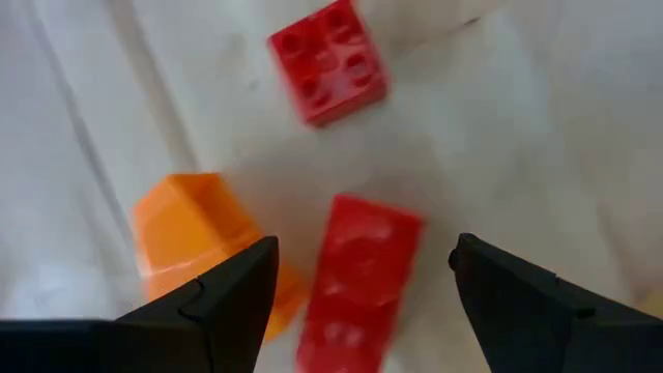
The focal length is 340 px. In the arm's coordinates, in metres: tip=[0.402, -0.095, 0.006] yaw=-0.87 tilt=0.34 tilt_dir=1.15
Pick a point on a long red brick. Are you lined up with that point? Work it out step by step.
Long red brick: at (357, 285)
Where the gripper would land: (365, 248)
Error right in the picture ≈ -0.002 m
Error up in the picture ≈ -0.007 m
Picture right, in the arm's axes = (cos(yaw), sin(yaw)) = (cos(-0.87), sin(-0.87)) = (0.645, -0.764)
Picture up, in the arm's axes = (-sin(yaw), cos(yaw)) = (0.764, 0.645)
Move = error right × picture right + error up × picture up = -0.002 × (0.645, -0.764) + (-0.007) × (0.764, 0.645) = (-0.007, -0.003) m
Target = tip + move = (0.402, -0.095) + (-0.007, -0.003) = (0.395, -0.098) m
Length of the move = √((-0.007)² + (-0.003)²) = 0.008 m
Lined up (within 0.02 m)? 0.008 < 0.02, so yes
